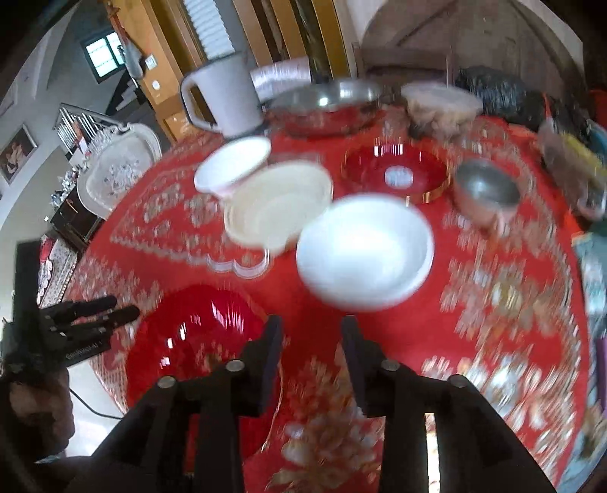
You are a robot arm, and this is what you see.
Compute the depth of the point at [113, 199] in camera coordinates. A rough figure will do. Answer: 79 cm.
Estimate how far from the lens the point at [176, 393] is. A rough figure will do. Answer: 6 cm.
Does the camera see the point at [443, 177] from a shorter distance than the point at [282, 89]? (yes/no) Answer: Yes.
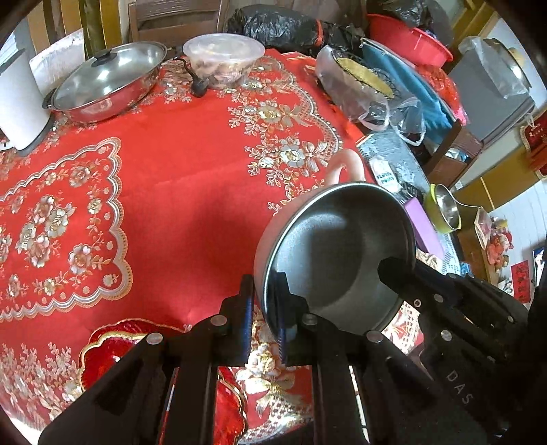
Compute the depth of the point at [165, 227] in camera coordinates. A rough figure will do. Answer: 26 cm.
Estimate how far from the lens the point at [314, 157] is. A rough figure will do. Answer: 36 cm.
Does the camera see the point at [260, 229] from a shorter distance than the point at [269, 62]? (yes/no) Answer: Yes.
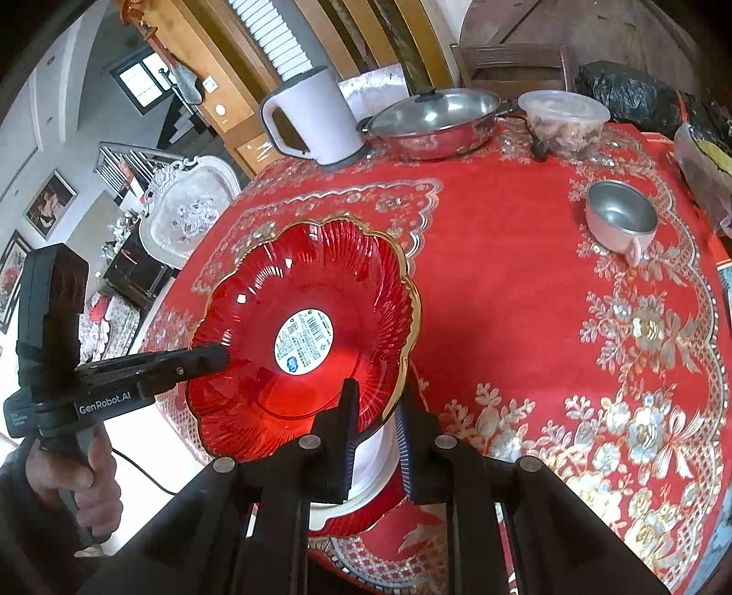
Compute the depth of the point at [346, 260] in camera coordinates. A rough figure will do. Answer: 17 cm.
Estimate how far from the lens the point at [461, 474] is. A rough figure will do. Answer: 6 cm.
Does the camera see the point at [144, 430] from a shorter distance than the point at [168, 224]? (yes/no) Answer: Yes.
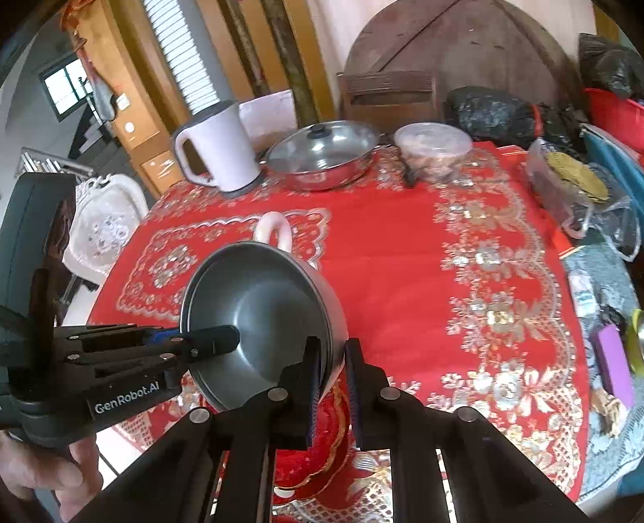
Compute the depth of the point at [319, 89] in camera coordinates. A rough figure will do. Answer: 91 cm.
Estimate how far from the lens the point at [252, 426] is. A rough figure will do. Answer: 6 cm.
Does the camera see the point at [471, 371] from a shorter distance than the point at [131, 158]? (yes/no) Answer: Yes.
